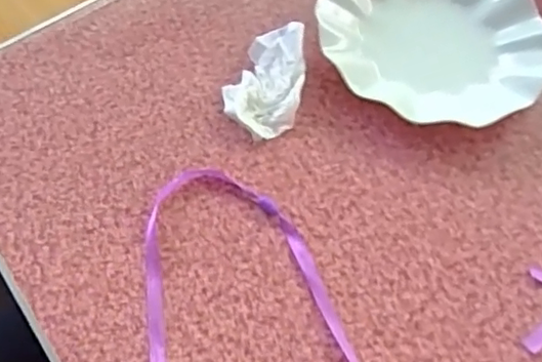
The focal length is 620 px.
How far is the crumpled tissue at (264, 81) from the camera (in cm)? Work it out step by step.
Endpoints: (292, 21), (264, 140)
Real size ≈ 9.9 cm
Size in pixels = √((292 - 264)² + (140 - 21)²) = 122 px
Distance = focal length × real size / size in pixels = 620 × 9.9 / 122 = 50.3 cm
